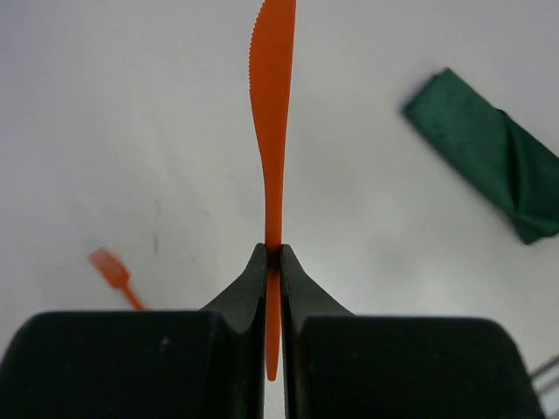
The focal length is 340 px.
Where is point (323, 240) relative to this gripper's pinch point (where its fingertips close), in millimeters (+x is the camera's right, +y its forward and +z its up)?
(54, 255, -16)

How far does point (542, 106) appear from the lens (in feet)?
1.550

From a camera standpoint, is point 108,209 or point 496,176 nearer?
point 108,209

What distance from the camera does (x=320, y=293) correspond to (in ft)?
0.304

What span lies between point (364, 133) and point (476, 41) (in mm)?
228

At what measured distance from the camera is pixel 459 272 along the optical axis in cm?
41.3

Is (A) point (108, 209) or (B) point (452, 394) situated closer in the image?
(B) point (452, 394)

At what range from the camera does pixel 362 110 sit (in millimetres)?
443

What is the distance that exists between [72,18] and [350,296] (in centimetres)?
48.8

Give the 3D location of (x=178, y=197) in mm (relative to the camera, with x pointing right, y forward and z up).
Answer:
(-118, 398, 16)

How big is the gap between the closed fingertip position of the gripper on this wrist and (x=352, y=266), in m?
0.272

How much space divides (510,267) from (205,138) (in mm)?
408

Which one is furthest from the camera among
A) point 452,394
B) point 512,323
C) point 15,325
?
point 512,323

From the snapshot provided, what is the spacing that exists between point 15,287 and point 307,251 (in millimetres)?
319

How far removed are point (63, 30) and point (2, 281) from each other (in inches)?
12.18

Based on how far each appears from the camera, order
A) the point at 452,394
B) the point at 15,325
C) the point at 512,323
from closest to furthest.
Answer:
the point at 452,394, the point at 15,325, the point at 512,323

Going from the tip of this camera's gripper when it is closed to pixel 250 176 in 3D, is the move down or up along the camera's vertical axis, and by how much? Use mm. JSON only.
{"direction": "up", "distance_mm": 60}

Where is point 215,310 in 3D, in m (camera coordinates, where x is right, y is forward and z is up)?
(-0.015, 0.081, -0.023)

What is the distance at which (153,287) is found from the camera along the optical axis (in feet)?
1.233

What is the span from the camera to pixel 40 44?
1.376 ft

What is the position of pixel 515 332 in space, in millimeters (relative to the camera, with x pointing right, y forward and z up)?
(282, 407, -145)

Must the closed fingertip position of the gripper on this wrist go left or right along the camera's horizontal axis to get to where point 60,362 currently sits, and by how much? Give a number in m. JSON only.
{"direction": "left", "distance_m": 0.017}

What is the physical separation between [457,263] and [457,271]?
0.035 feet

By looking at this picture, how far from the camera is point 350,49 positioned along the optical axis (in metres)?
0.460

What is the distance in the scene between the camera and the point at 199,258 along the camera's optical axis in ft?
1.269

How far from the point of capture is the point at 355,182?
1.387 feet
